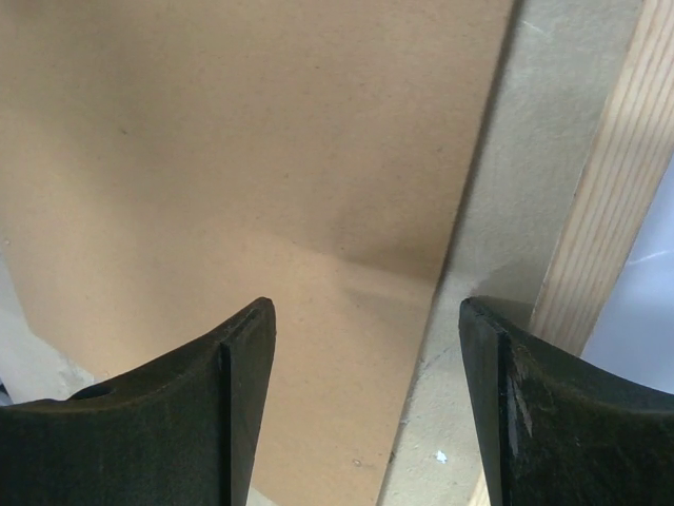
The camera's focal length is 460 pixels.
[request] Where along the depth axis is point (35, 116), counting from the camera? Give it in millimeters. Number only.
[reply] 244
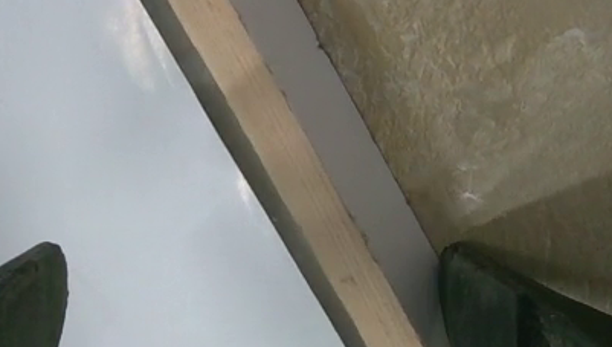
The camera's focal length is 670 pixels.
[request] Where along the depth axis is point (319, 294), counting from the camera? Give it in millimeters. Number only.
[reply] 174
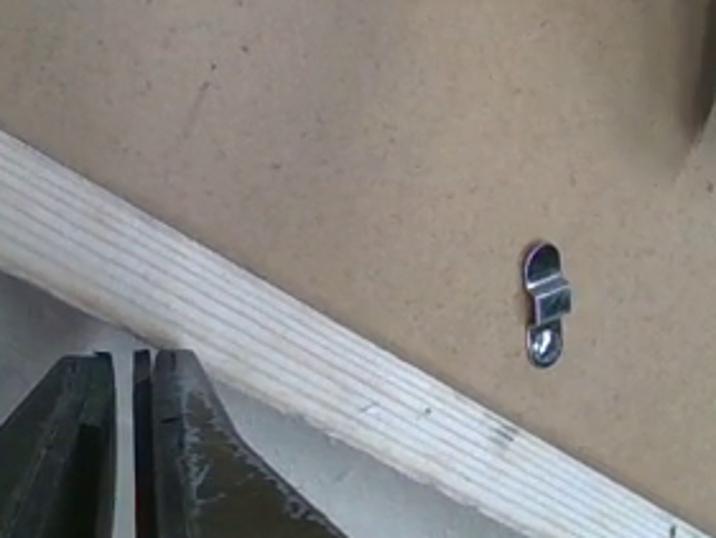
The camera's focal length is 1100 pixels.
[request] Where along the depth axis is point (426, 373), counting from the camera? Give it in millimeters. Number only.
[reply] 174
